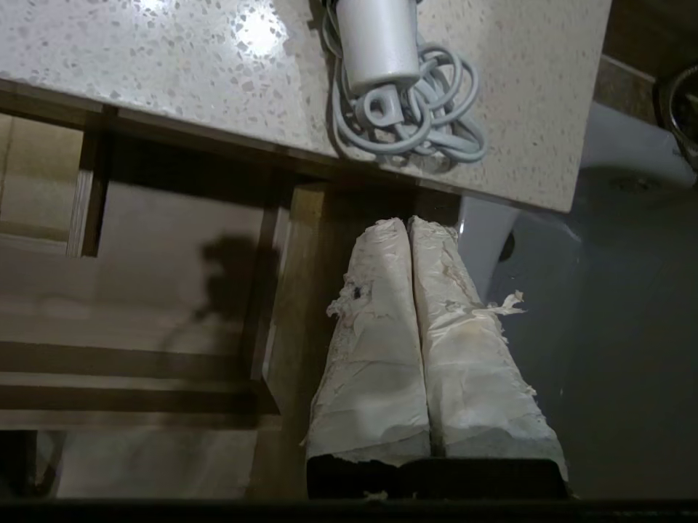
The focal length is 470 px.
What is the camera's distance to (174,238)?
2.490 feet

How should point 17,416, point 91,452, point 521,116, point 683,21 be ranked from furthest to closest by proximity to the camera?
point 91,452 > point 683,21 > point 17,416 > point 521,116

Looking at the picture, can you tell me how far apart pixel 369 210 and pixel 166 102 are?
0.430 metres

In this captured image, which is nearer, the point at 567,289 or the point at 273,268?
the point at 273,268

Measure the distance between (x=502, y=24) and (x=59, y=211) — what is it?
0.899 meters

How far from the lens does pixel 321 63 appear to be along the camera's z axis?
9.64 inches

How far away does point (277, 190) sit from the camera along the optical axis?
0.752 meters

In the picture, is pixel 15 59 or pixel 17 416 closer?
pixel 15 59

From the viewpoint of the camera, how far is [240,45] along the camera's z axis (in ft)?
0.753

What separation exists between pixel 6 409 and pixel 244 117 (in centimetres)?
54.8

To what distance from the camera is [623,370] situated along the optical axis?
3.114 ft

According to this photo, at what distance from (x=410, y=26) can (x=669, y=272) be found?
2.967 ft

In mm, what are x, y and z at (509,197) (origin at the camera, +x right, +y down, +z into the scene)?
(107, -43, 306)

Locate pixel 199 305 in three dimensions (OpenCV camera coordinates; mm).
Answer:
(-248, 72, 788)

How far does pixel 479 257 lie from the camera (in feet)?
1.851

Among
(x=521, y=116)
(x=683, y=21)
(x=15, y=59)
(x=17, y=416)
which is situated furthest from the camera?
(x=683, y=21)

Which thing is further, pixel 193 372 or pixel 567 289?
pixel 567 289

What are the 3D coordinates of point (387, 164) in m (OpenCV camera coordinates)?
(0.022, -0.056, 0.269)

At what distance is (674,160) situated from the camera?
72.1 cm

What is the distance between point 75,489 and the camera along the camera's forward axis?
0.980 metres

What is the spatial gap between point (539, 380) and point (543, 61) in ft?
2.925

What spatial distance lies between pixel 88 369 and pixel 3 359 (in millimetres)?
110

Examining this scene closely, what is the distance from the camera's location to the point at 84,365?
69.2 centimetres
